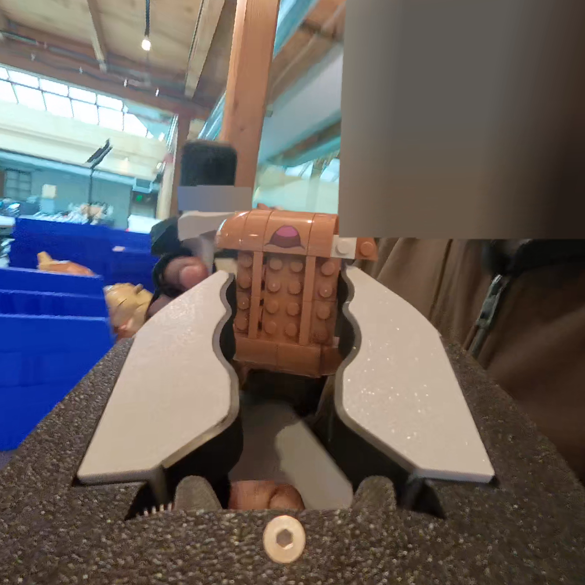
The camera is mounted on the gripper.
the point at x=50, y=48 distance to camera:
15 ft
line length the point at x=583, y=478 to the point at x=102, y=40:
20 ft
